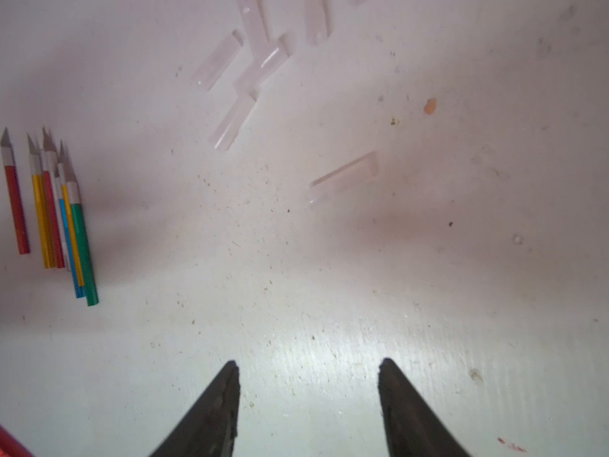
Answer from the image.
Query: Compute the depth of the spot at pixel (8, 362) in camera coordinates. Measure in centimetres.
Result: Roughly 33.1 cm from the viewpoint.
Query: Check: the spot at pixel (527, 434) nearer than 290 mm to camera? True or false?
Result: true
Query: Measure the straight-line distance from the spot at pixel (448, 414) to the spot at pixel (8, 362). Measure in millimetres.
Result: Looks like 494 mm.
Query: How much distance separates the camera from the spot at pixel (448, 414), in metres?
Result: Somewhere near 0.142 m.
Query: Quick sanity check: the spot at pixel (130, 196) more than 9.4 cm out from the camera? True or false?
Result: true
